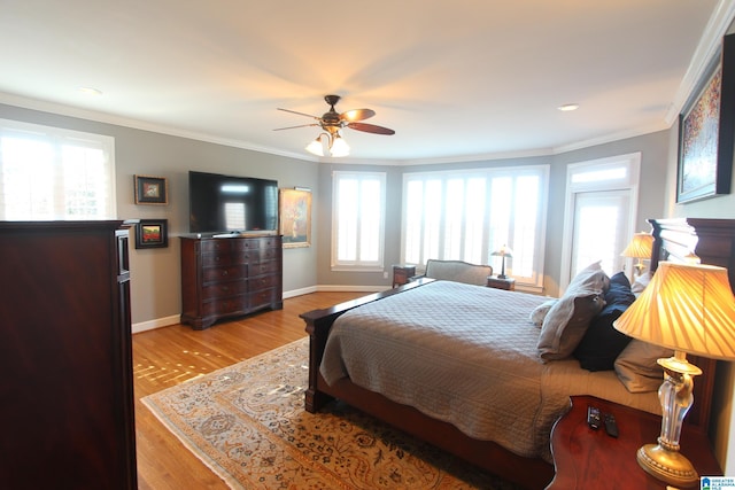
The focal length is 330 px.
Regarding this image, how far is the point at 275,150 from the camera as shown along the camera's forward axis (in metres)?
5.42

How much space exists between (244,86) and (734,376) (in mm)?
3295

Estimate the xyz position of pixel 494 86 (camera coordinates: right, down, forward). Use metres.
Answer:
(1.02, -1.27, 2.63)

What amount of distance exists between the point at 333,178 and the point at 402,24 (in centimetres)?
453

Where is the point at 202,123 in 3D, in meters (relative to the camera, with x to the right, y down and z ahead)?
(-1.97, -1.46, 3.93)

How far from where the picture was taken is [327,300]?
19.2 ft

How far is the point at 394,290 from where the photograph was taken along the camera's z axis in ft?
11.3

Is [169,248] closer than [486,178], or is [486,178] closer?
[169,248]

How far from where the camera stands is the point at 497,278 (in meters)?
4.74

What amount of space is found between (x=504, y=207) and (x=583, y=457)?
471 centimetres

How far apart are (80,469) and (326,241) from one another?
208 inches

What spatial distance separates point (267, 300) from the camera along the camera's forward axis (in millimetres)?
5012

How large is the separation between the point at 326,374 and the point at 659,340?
1973 mm

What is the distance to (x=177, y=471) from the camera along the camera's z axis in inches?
77.0

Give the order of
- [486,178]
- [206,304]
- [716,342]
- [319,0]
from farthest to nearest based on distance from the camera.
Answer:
[486,178]
[206,304]
[319,0]
[716,342]

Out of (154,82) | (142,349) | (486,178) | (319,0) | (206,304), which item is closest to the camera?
(319,0)

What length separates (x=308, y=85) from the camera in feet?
8.77

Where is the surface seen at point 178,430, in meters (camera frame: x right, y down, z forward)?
(-1.32, 1.30, 2.29)

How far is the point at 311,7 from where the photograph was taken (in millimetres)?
1682

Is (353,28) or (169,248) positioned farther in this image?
(169,248)

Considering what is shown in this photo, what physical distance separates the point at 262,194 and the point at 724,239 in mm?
4919

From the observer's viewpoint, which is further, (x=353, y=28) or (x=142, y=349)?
(x=142, y=349)

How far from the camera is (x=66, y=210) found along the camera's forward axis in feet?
11.3
